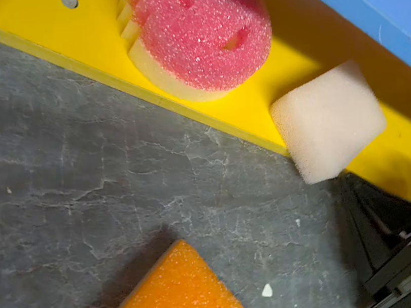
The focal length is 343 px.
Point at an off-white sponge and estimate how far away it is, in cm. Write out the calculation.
Pixel: (328, 121)
Opposite edges: (308, 81), (351, 161)
Size in the image = sqrt((351 - 308)^2 + (161 - 81)^2) = 91 px
Actual size ≈ 7.2 cm
Distance from the camera = focal length * actual size / size in the image = 343 * 7.2 / 91 = 27.1 cm
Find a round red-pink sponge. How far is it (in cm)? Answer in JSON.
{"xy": [200, 17], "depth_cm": 21.8}
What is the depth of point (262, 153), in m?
0.281
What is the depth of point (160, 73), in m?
0.220
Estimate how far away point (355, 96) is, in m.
0.310
